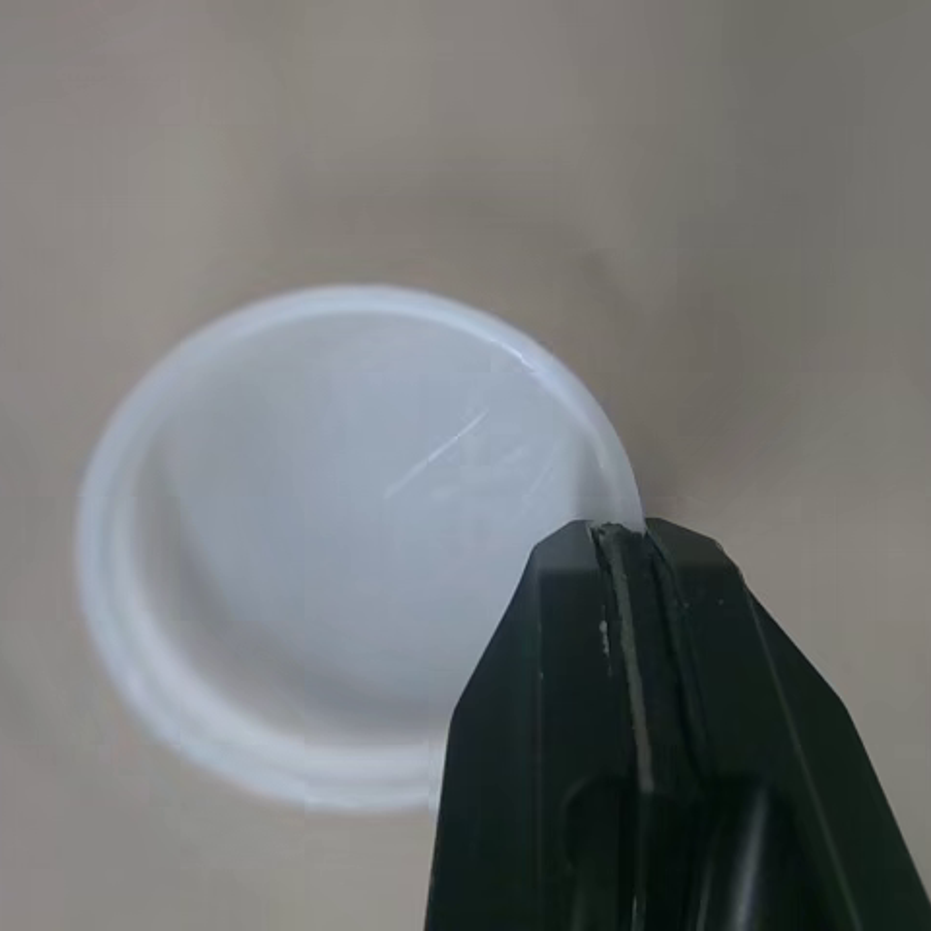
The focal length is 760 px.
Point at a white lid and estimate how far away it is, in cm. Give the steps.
Location: (322, 493)
Edge pixels: (171, 745), (490, 318)
Span in the image = √((490 − 171)² + (745 − 318)²) = 533 px
Actual span ≈ 7.3 cm
Distance = focal length × actual span ÷ span in the image = 760 × 7.3 ÷ 533 = 10.4 cm
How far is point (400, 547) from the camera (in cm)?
10.9
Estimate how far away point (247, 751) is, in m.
0.103
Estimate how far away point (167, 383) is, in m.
0.101
